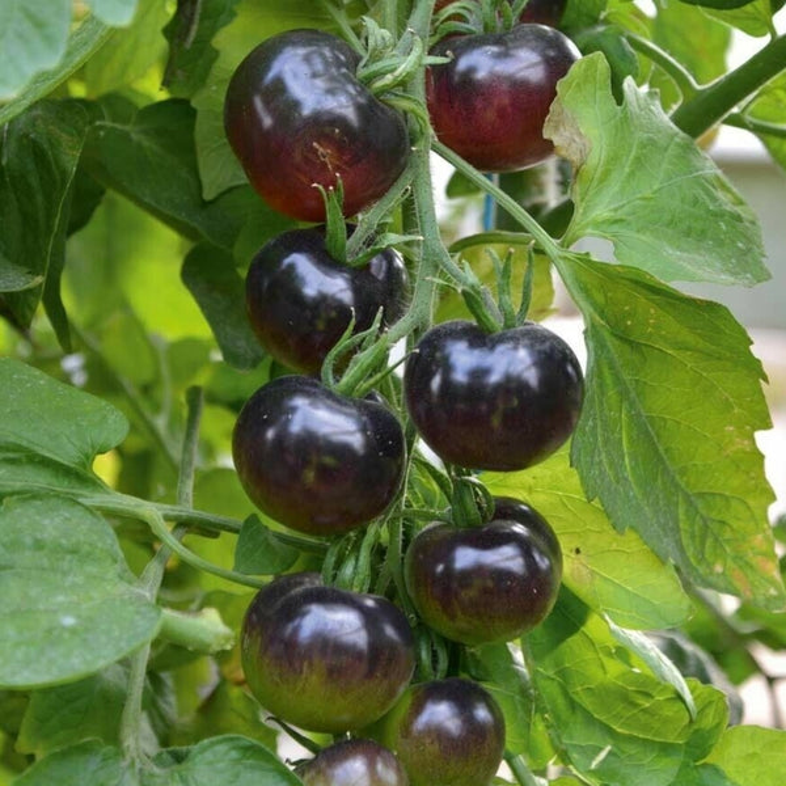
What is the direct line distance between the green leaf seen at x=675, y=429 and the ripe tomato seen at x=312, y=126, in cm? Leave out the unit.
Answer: 11.6
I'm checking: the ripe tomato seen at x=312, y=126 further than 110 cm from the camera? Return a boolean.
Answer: False
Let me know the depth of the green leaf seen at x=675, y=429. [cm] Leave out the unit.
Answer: 52.3
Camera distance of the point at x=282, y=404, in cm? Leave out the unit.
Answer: 47.4
